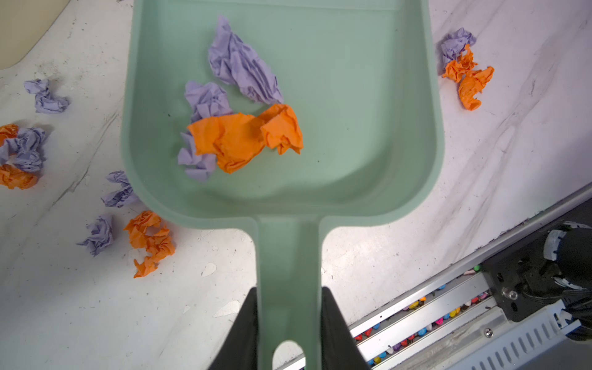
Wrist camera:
Depth estimate for the green dustpan at x=352, y=112, please.
126mm.

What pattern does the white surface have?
Grey marble-like veins

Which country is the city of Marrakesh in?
Marrakesh is in Morocco.

Can you tell how far point x=248, y=324 is from the camera?
72mm.

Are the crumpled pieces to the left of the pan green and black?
No, they're purple and orange.

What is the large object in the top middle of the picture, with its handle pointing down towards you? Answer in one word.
Dustpan

What is the distance between the camera and the aluminium rail at x=432, y=307?
247mm.

